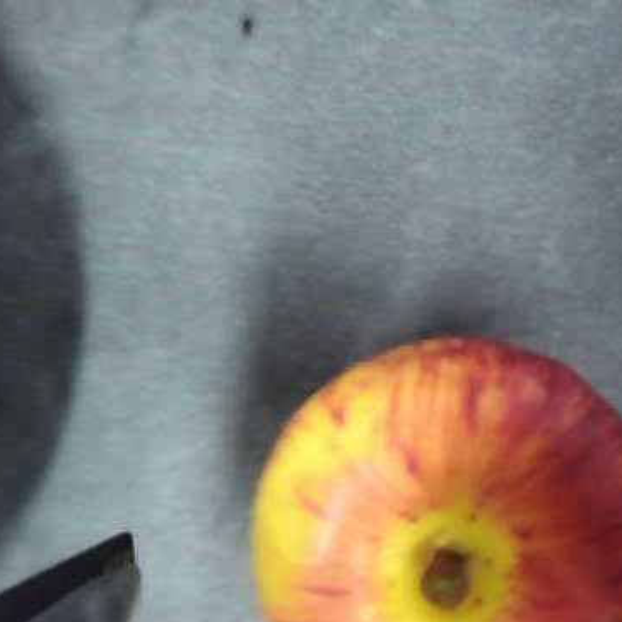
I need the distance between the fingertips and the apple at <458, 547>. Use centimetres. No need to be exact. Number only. 2
